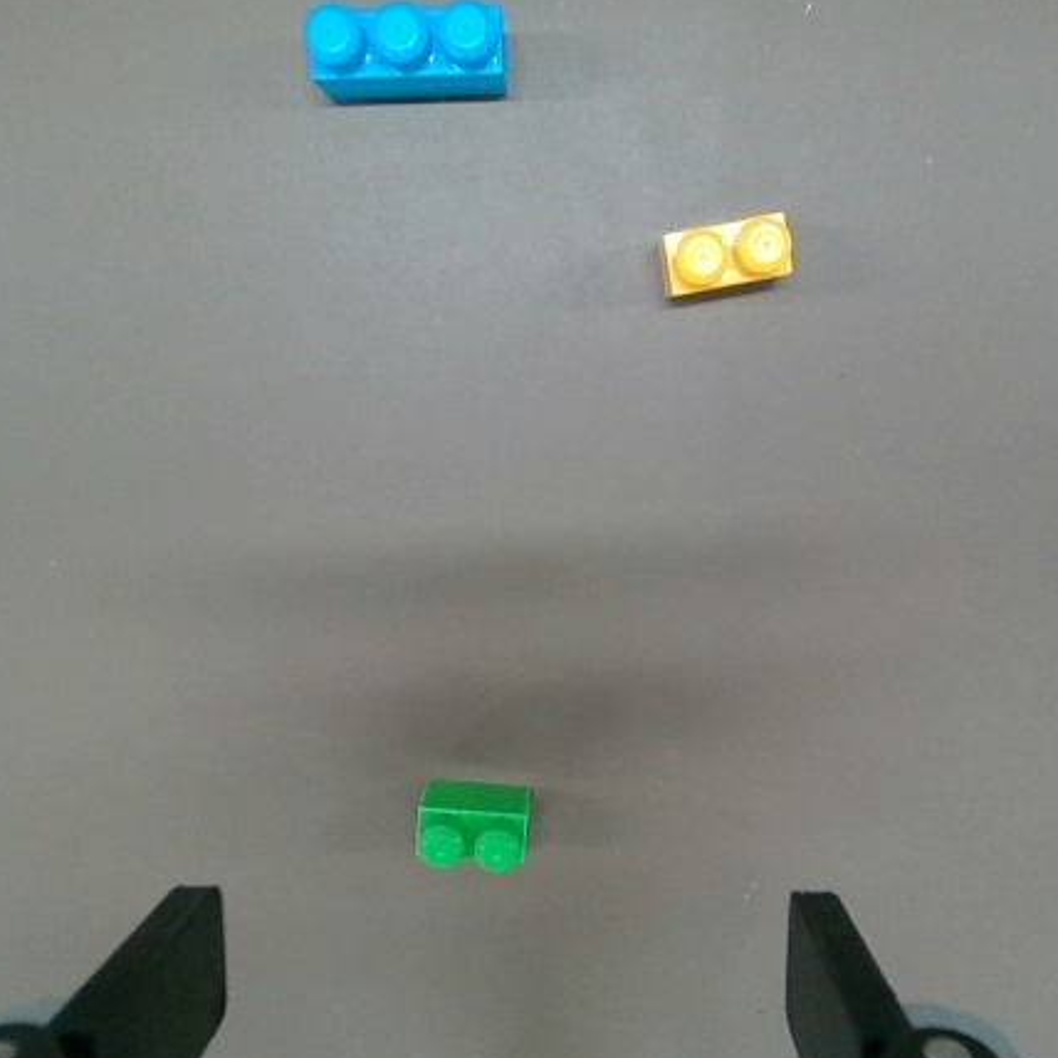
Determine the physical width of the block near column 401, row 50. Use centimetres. 4.7 cm
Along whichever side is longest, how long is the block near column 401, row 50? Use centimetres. 9.3 cm
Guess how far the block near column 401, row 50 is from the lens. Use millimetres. 454 mm
